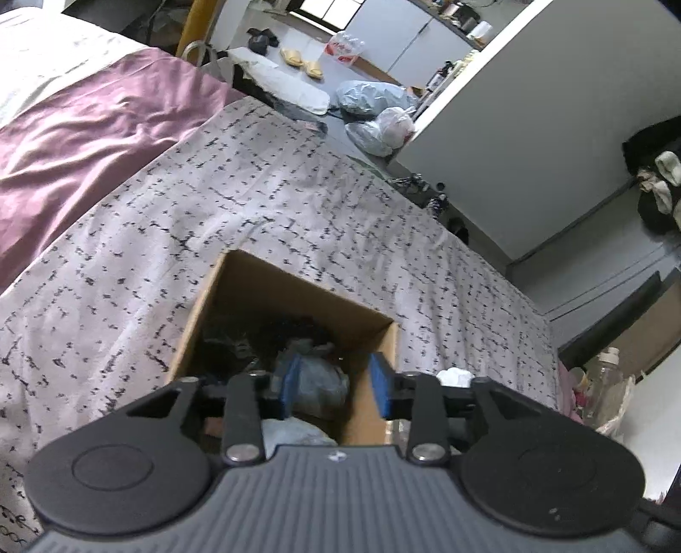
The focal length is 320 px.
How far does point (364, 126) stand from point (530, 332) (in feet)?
3.977

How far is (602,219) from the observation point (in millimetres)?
1119

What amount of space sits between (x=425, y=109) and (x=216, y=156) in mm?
1348

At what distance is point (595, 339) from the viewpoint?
61.4cm

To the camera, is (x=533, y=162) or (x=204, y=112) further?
(x=533, y=162)

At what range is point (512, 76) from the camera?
3.068 ft

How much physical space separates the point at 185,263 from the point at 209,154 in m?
0.182

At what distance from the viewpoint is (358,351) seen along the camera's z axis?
0.295 metres

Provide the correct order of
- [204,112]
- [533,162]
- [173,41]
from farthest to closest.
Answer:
[533,162] > [173,41] > [204,112]

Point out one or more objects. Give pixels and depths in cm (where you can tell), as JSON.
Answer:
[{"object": "open brown cardboard box", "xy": [263, 293], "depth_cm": 25.1}, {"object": "small white wad", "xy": [455, 377]}, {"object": "purple satin sheet", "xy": [76, 126]}]

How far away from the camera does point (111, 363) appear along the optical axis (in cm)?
20.7

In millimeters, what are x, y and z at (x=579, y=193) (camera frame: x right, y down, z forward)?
(1200, -451, 1173)

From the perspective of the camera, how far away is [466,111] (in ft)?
3.720

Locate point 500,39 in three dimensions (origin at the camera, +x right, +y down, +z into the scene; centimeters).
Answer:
(69.0, -103.2, 89.5)

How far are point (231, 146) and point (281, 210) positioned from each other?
0.131m

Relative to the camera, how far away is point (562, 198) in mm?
1238

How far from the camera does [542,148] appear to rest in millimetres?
1112

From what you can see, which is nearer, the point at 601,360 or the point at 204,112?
the point at 204,112
